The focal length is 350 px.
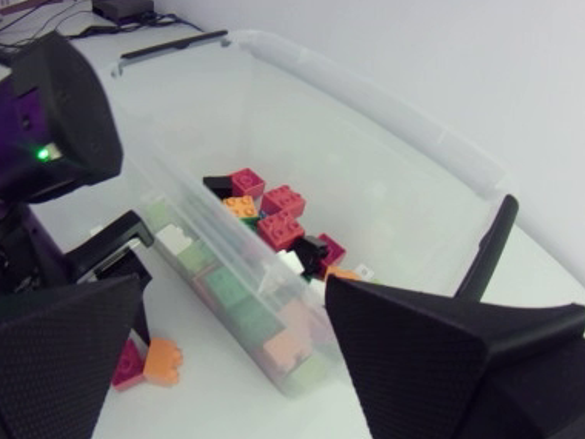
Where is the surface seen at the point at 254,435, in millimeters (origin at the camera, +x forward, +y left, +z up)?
(235, 23, -169)

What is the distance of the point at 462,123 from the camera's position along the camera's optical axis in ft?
1.57

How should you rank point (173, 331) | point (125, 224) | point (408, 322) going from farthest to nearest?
point (173, 331)
point (125, 224)
point (408, 322)

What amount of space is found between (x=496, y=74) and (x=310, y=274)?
384 millimetres

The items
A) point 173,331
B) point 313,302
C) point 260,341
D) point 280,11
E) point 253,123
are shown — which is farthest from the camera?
point 280,11

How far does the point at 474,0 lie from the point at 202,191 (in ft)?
1.53

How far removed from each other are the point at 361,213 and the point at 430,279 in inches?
3.44

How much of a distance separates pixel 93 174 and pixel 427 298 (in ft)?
0.41

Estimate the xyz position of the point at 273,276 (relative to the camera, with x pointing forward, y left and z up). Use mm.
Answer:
(130, 7, -21)

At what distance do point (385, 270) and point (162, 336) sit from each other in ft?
0.69

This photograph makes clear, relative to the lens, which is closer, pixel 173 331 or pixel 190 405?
pixel 190 405

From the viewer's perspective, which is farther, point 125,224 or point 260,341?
point 260,341

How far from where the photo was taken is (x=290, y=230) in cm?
31.1

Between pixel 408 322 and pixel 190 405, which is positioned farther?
pixel 190 405

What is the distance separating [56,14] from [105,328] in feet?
4.25

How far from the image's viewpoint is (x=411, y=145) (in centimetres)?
25.7

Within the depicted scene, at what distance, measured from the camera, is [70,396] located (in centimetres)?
5.7

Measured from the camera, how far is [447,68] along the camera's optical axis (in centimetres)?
45.3

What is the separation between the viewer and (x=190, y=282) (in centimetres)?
29.8

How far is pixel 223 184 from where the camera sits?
1.179ft

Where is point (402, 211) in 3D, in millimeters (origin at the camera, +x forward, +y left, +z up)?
(284, -93, 5)

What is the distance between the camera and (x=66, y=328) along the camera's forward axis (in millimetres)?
57

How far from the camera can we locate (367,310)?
3.34 inches
